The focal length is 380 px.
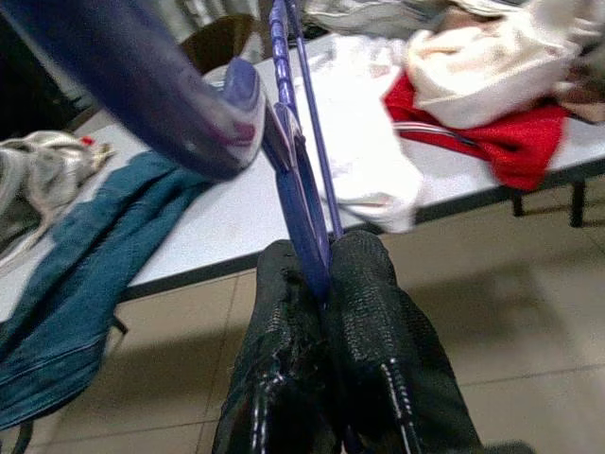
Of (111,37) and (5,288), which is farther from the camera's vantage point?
(5,288)

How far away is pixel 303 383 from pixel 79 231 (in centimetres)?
36.0

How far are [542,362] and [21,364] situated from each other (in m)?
0.91

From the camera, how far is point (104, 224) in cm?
36.0

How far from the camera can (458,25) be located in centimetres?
36.3

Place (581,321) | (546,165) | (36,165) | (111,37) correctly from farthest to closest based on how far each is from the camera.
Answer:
(581,321) > (36,165) > (546,165) > (111,37)

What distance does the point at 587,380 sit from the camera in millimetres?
764

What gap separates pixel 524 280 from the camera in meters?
0.96

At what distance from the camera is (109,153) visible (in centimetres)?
67.5

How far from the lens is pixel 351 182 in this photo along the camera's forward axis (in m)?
0.29

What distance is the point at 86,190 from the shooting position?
589 mm

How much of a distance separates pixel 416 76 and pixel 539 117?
0.10 m

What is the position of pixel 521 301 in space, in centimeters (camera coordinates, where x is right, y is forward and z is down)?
(52.2, 91.7, 18.9)

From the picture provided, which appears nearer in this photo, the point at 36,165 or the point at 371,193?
the point at 371,193

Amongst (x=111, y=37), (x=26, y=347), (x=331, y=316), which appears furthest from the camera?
(x=26, y=347)

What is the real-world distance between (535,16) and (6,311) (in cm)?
52.9

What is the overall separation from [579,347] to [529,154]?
78.6 cm

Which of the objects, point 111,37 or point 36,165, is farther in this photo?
point 36,165

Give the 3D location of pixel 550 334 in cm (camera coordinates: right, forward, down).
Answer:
(54.3, 84.1, 24.6)

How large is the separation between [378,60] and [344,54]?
0.07m

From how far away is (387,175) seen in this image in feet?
0.92

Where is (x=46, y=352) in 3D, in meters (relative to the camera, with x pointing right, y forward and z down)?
(-0.203, 0.301, 0.102)

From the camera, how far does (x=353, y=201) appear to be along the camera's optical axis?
274mm
